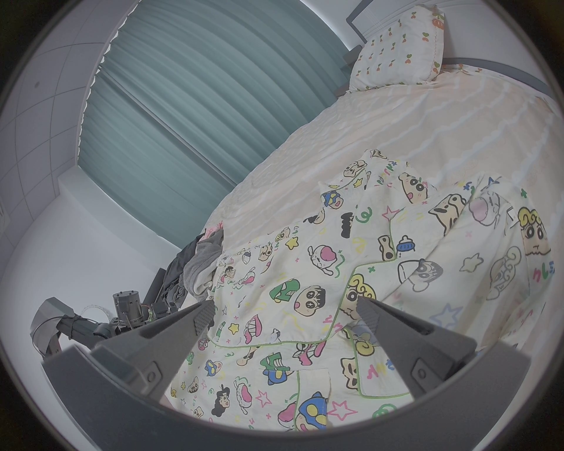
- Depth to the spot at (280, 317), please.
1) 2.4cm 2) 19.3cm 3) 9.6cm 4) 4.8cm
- 2
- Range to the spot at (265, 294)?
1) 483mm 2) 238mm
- 2
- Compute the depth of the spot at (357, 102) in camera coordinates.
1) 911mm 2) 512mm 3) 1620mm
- 2
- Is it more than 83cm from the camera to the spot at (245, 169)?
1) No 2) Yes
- 2
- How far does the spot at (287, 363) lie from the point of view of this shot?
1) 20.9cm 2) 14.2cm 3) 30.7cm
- 2
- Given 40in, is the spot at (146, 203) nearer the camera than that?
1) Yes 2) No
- 2
